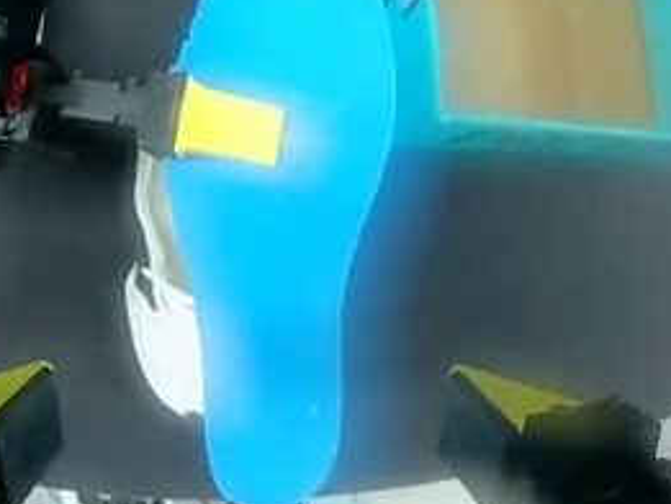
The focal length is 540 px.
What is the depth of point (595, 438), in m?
0.068
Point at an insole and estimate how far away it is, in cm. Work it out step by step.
Position in the image: (289, 32)
Edge pixels: (172, 201), (363, 223)
Size in the image = √((363 - 172)² + (223 - 201)²) = 192 px
Real size ≈ 7.3 cm
Distance = focal length × real size / size in the image = 540 × 7.3 / 192 = 20.5 cm
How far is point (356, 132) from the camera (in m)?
0.207
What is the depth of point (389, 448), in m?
0.535
